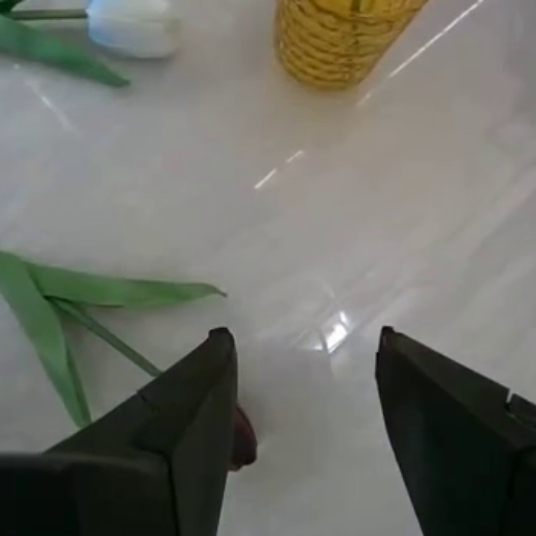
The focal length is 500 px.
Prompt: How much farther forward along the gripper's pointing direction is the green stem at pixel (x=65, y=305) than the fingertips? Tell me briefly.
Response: Approx. 0.12 m.

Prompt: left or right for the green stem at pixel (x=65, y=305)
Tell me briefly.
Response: Left.

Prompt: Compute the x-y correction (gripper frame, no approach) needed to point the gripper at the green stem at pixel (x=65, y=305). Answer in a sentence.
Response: Go 0.11 m to the left and 0.05 m down.

